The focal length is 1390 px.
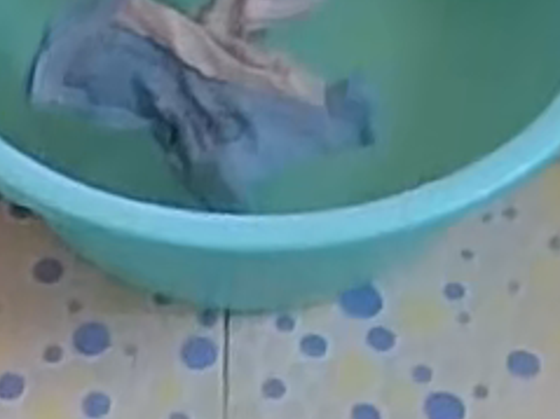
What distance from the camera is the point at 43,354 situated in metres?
0.912

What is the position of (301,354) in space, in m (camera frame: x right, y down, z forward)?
(0.013, 0.095, 0.920)

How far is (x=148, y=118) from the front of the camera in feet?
2.737

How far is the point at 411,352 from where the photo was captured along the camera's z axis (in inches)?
36.41

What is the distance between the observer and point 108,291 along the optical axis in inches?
37.23

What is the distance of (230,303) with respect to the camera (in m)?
0.936

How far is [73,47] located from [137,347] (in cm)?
20.6

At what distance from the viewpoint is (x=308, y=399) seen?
901 mm

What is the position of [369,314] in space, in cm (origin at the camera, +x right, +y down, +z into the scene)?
(5.9, 7.1, 94.2)

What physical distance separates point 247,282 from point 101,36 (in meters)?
0.203

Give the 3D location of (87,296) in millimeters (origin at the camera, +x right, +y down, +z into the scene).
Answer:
(-131, 59, 943)

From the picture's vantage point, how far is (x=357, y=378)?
2.991 feet

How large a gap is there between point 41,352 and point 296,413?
0.173 metres

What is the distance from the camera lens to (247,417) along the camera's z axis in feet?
2.921

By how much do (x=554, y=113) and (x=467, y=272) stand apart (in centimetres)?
18.4

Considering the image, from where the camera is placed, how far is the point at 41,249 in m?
0.968
